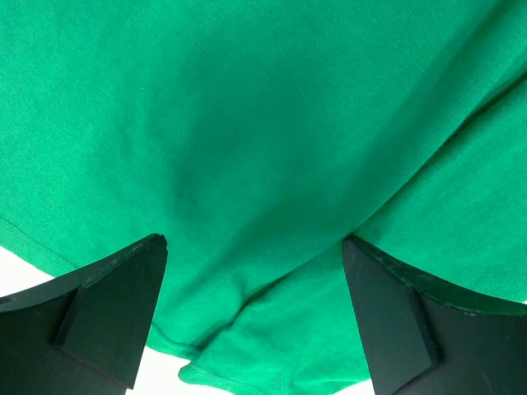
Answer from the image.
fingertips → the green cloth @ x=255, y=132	4.8 cm
